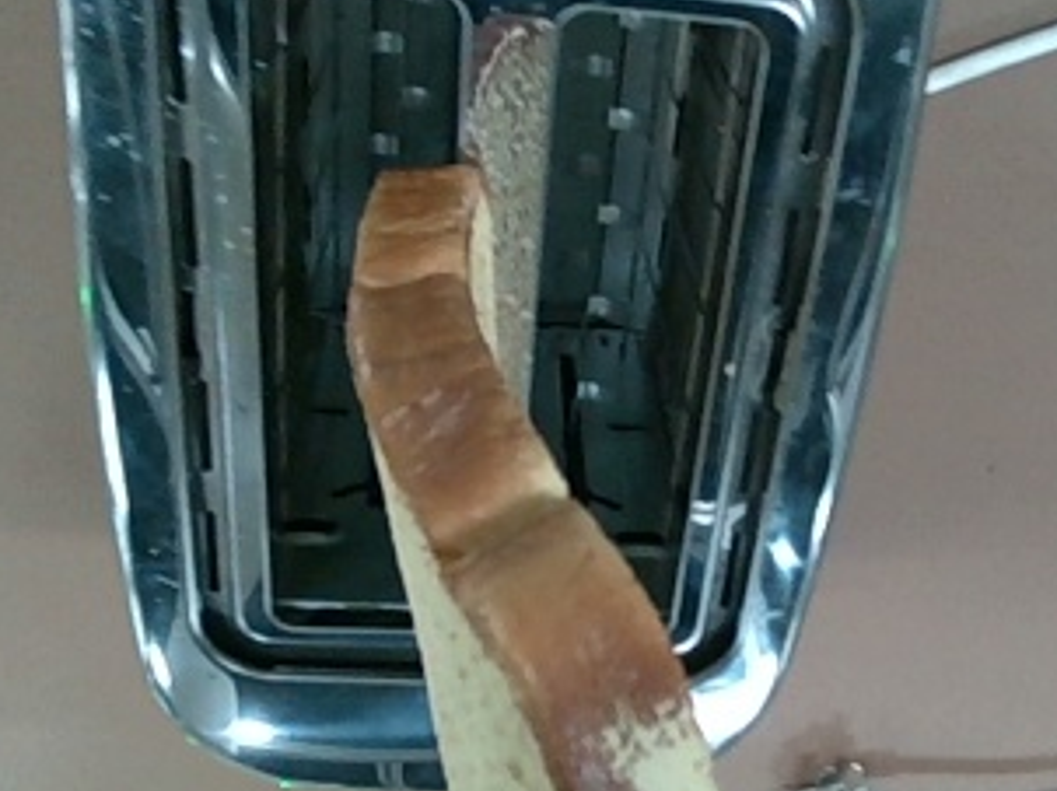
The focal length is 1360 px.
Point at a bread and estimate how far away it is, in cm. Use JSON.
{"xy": [575, 754], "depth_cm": 15.0}
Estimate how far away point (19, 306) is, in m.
0.43
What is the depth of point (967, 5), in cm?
41.8
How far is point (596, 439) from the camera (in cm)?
33.5
